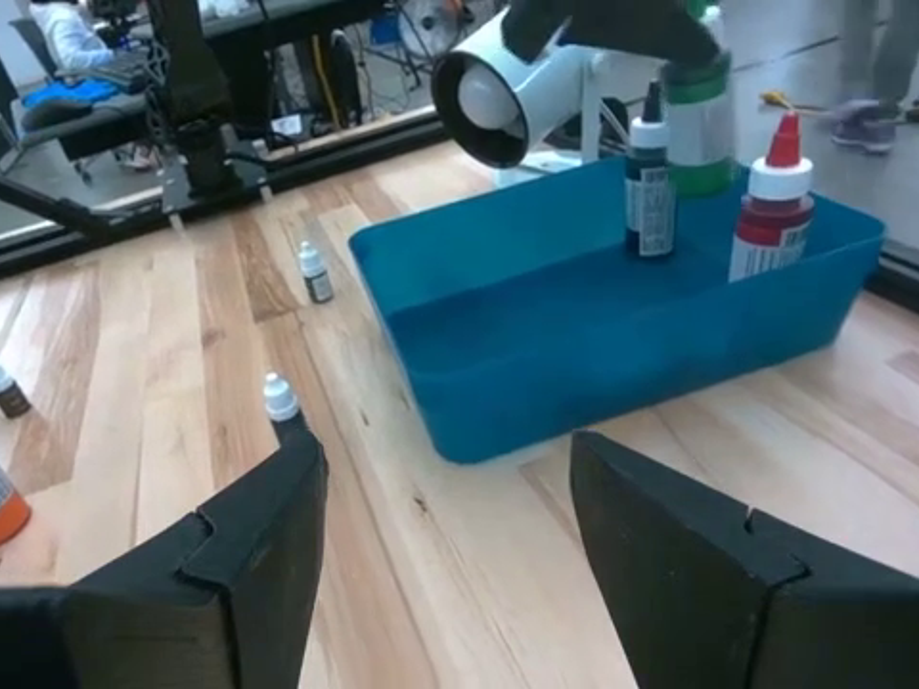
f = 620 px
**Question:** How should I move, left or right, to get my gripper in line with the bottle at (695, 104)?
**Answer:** Right

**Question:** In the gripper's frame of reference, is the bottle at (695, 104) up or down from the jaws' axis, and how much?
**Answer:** Up by 6.2 cm

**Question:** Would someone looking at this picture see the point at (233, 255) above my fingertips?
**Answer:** Yes

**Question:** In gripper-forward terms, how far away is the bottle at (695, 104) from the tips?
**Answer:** 25.1 cm

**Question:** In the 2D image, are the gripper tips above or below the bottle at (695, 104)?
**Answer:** Below

